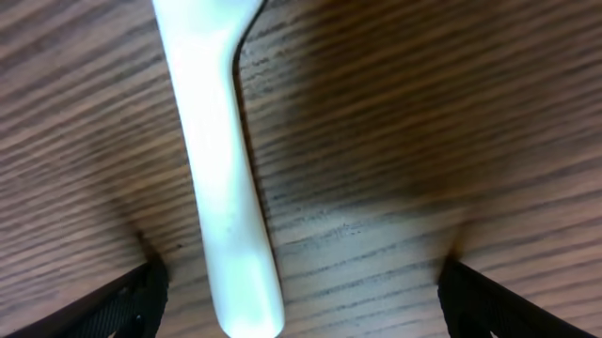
How far from the camera would you say the surface at (521, 176) is, in millimetres? -> 76 millimetres.
Quick one: depth of the white handle near (226, 207), in millimetres? -> 78 millimetres.
Check whether the surface at (533, 272) lies at a greater depth than the surface at (431, 139). -> Yes.
What distance separates the surface at (402, 185) from the camera, in millimetres? -> 78 millimetres.
How far off is the surface at (528, 241) from whoever took this picture, in millimetres? -> 88 millimetres.
How far from the white handle near (226, 207) is the surface at (521, 176), in millimetres? -> 75 millimetres.
